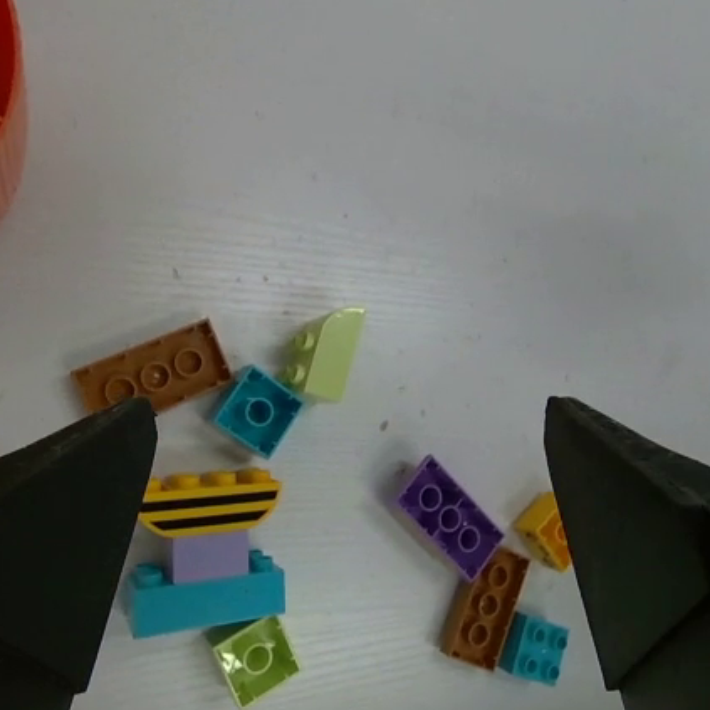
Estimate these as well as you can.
Prompt: Which way should the gripper drift, left or right, to bump into the small teal brick near x=161, y=608?
a. left
b. right
Response: a

Prompt: If the lime green brick near x=255, y=657 were packed so it is in the same image column as the purple brick near x=438, y=506, would that mean pushing it right?
a. yes
b. no
Response: a

Prompt: Suppose a robot drags the small teal brick near x=161, y=608 a little to the right. Relative to the image, is that away from the centre or toward the centre?
a. away from the centre
b. toward the centre
Response: b

Prompt: In a coordinate system for this image where y increases upward, would the lime green brick near x=255, y=657 get a higher y value than the purple brick near x=438, y=506?
a. yes
b. no
Response: b

Prompt: Cropping steadily from the left border, which object starts losing pixels first: the purple brick near x=438, y=506 or the lime green brick near x=255, y=657?
a. the purple brick
b. the lime green brick
Response: b

Prompt: A caption banner slides in from one edge of the photo. From which edge, bottom or top, must it come to cover the lime green brick near x=255, y=657 before the purple brick near x=438, y=506?
a. top
b. bottom
Response: b

